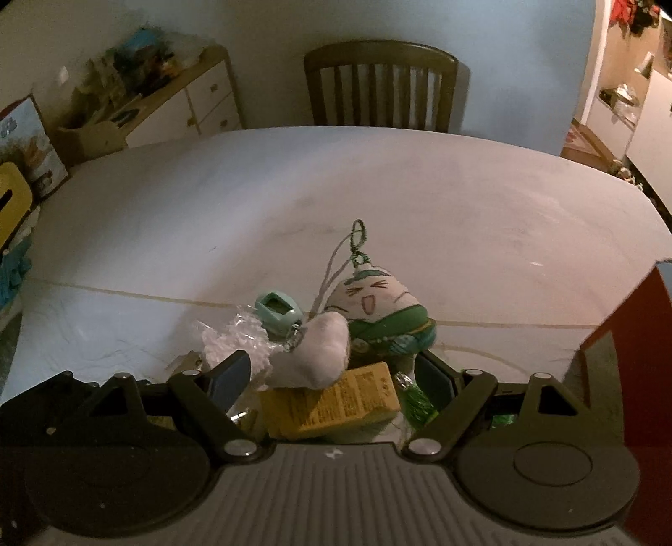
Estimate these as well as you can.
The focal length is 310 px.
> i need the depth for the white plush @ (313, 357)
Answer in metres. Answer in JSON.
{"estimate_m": 0.157}
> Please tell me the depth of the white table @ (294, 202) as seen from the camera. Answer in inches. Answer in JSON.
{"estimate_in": 12.7}
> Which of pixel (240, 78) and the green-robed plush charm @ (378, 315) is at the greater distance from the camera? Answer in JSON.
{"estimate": "pixel (240, 78)"}
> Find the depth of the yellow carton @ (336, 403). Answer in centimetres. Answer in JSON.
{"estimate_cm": 17.0}
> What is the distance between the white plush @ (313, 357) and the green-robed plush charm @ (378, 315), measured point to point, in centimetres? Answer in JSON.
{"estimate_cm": 5.3}
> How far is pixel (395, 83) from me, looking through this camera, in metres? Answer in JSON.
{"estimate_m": 0.830}
